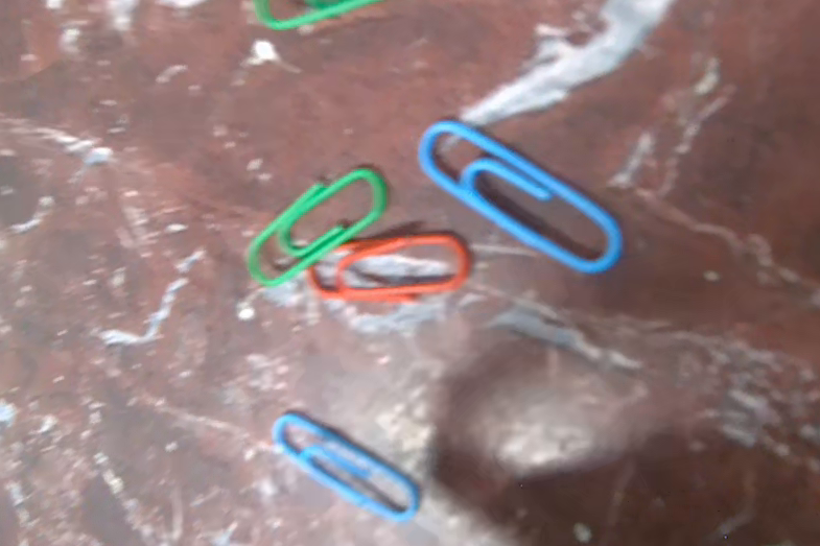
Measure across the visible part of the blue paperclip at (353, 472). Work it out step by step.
Actual size ~ 2.9 cm
Endpoints: (275, 420), (417, 514)
Size in pixels = sqrt((417 - 275)**2 + (514 - 420)**2) = 170 px
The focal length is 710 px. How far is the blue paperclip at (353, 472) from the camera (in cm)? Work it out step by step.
Depth = focal length * actual size / size in pixels = 710 * 2.9 / 170 = 12.1 cm
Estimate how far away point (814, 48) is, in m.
0.073
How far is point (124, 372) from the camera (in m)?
0.145
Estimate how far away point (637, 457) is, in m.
0.090
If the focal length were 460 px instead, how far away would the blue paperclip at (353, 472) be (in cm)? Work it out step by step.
Depth = focal length * actual size / size in pixels = 460 * 2.9 / 170 = 7.8 cm
